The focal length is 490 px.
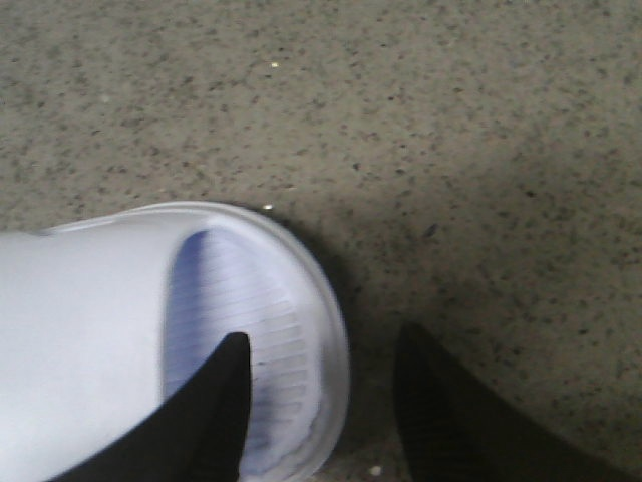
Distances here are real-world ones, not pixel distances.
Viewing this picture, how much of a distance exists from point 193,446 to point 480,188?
0.134 m

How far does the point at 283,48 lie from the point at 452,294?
0.123 meters

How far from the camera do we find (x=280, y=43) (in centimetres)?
20.8

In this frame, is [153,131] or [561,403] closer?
[561,403]

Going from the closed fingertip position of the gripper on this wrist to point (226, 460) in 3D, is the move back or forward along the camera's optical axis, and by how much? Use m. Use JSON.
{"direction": "back", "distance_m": 0.033}

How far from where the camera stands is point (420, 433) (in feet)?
0.308

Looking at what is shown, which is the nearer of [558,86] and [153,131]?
[558,86]

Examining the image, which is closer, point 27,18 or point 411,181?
point 411,181

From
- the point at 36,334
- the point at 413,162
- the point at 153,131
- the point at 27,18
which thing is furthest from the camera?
the point at 27,18

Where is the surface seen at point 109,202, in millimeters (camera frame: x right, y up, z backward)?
(-89, 12, -204)

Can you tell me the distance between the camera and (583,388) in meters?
0.149

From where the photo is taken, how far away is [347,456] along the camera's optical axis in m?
0.157

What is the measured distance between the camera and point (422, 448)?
3.65 inches

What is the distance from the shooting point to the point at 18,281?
0.145 m

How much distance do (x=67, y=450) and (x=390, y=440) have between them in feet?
0.303

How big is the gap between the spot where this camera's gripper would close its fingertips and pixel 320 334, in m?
0.027

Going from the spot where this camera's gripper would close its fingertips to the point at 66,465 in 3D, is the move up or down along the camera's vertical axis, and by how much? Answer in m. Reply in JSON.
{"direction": "down", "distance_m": 0.030}

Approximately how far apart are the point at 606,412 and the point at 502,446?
101mm

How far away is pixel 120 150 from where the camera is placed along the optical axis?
0.209 meters

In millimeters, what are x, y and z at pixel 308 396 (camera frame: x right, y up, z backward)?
(-5, -47, -141)

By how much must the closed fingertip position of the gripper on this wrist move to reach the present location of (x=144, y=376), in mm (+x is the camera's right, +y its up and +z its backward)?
(-50, -8, -18)

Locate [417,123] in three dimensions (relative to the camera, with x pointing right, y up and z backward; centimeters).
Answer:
(3.5, 4.0, -18.5)

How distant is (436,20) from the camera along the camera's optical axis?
196 millimetres

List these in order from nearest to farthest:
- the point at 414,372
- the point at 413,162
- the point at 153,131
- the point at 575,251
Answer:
the point at 414,372
the point at 575,251
the point at 413,162
the point at 153,131

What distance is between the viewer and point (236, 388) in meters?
0.093

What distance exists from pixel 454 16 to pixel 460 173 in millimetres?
66
